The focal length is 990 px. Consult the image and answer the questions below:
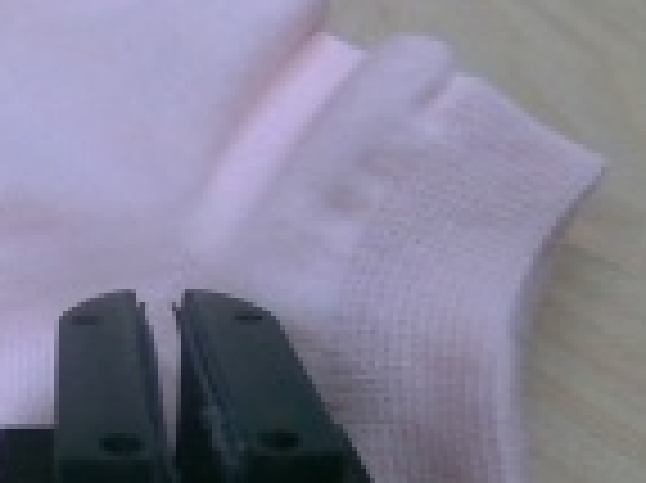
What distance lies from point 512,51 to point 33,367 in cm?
9.6

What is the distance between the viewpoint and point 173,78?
0.429 feet

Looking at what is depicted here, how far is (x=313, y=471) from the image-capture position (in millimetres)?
71

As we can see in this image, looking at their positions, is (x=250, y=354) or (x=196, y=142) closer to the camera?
(x=250, y=354)

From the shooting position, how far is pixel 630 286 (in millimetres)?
139

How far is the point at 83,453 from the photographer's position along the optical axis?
0.069 metres

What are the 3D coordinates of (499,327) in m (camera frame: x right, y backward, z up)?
(0.017, -0.105, -0.009)

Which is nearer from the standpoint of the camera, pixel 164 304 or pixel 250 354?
pixel 250 354

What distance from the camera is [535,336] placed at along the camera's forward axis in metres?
0.126

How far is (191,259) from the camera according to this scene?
0.111m

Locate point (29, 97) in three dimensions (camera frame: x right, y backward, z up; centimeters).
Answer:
(-3.9, -12.8, 2.0)

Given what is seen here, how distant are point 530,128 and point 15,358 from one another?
6.3 cm

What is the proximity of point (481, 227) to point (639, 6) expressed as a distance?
0.252 feet

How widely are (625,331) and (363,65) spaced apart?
47 millimetres

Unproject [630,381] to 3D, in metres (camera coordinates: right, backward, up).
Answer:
(0.036, -0.130, -0.017)

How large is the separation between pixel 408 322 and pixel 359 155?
2.3cm

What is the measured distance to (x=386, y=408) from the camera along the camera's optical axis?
10.1cm

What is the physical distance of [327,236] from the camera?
111 mm

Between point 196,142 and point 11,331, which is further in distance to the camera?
point 196,142

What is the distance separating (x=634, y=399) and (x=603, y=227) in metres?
0.026

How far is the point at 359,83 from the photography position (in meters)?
0.127
